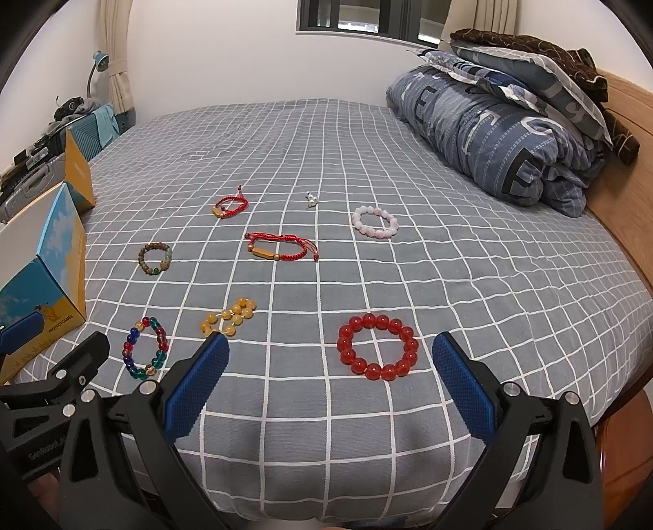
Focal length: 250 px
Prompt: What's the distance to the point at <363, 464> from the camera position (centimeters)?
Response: 13.7 centimeters.

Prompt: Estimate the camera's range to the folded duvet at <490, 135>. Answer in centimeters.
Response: 43.3 centimeters.

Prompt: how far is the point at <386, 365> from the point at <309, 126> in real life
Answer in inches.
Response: 34.3 inches.

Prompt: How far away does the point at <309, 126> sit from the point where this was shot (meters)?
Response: 0.821 meters.

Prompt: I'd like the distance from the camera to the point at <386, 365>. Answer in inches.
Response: 7.8 inches.

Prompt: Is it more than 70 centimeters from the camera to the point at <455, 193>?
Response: No.

